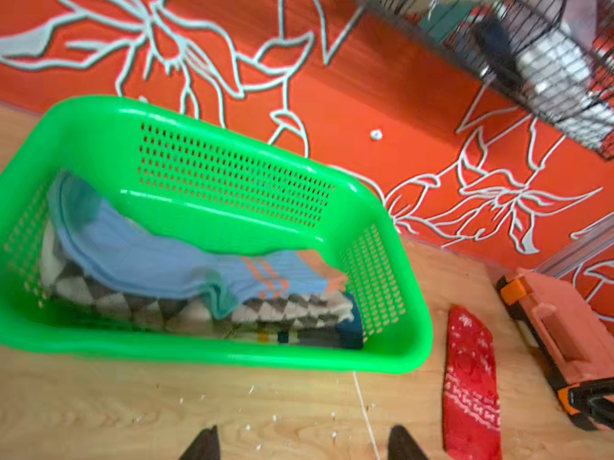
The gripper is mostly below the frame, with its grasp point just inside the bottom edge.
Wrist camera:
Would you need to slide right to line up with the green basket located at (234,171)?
No.
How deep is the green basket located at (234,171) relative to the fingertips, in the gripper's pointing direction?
Roughly 332 mm.
